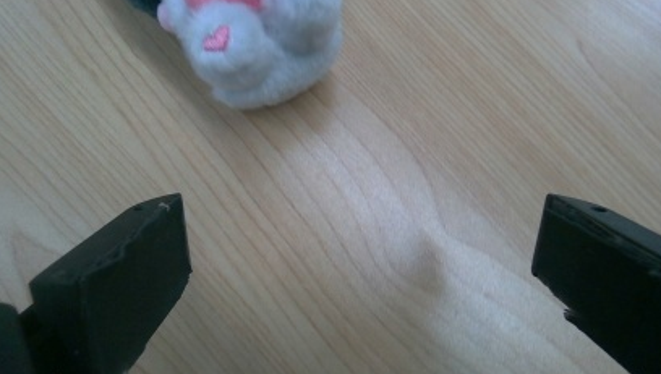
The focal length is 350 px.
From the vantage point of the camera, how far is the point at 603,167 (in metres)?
0.146

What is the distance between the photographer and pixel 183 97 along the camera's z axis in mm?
145

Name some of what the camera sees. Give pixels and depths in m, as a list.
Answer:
- pink heart [216,39]: 0.108 m

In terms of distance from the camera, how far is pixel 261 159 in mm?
140

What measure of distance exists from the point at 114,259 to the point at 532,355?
0.137 metres

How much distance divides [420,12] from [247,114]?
0.093 meters

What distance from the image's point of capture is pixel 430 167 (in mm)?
142

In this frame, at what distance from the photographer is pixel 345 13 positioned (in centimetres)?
15.9

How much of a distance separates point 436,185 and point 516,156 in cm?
3.7

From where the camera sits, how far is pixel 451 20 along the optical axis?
161 mm

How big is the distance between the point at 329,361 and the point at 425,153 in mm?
87

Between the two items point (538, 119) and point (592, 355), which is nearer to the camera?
point (592, 355)

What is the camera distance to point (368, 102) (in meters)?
0.148

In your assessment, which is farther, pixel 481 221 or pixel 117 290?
pixel 481 221

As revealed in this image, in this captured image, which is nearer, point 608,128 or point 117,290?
point 117,290

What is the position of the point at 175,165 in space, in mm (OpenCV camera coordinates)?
(-61, -8, 138)

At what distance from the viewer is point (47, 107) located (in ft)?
0.465

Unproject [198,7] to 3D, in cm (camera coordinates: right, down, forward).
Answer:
(-4.2, -5.8, 11.1)
